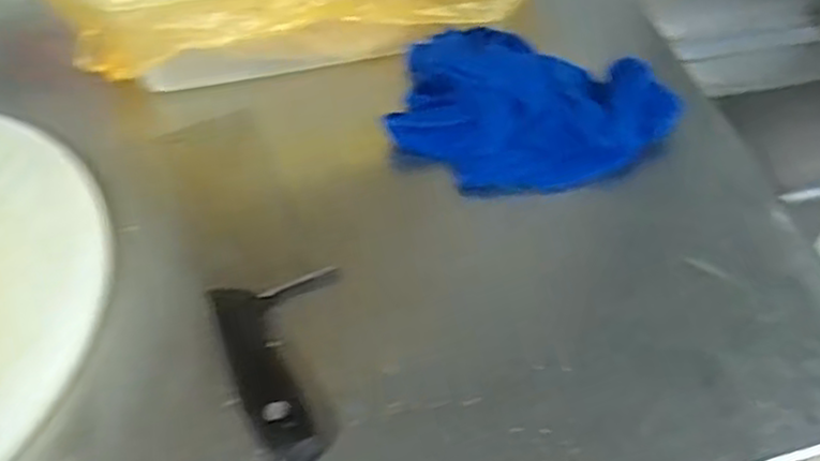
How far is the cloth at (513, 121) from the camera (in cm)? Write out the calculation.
Opposite edges: (407, 58), (681, 114)
Actual size ≈ 21.0 cm
Apparent size = √((681 - 407)² + (114 - 58)²) = 280 px
Focal length ≈ 770 px
Depth = focal length · actual size / apparent size = 770 · 21.0 / 280 = 57.8 cm
